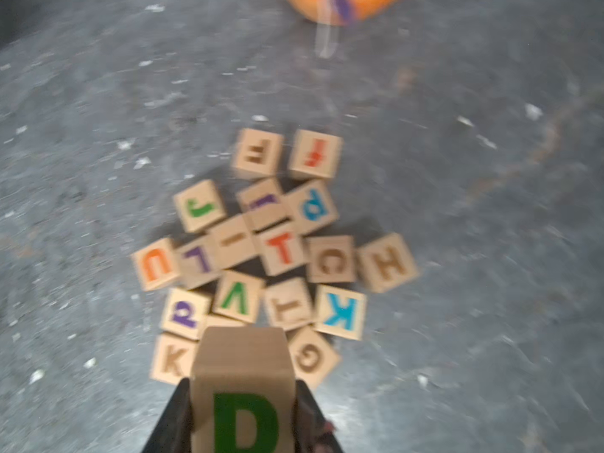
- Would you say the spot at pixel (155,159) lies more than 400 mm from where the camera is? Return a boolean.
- False
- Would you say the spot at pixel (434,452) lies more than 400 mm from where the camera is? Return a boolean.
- False
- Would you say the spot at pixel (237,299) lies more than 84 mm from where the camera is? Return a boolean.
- True
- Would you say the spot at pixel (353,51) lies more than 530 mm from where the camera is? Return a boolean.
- False
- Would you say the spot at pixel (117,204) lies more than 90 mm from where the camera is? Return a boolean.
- True
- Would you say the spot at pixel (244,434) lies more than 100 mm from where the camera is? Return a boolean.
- False
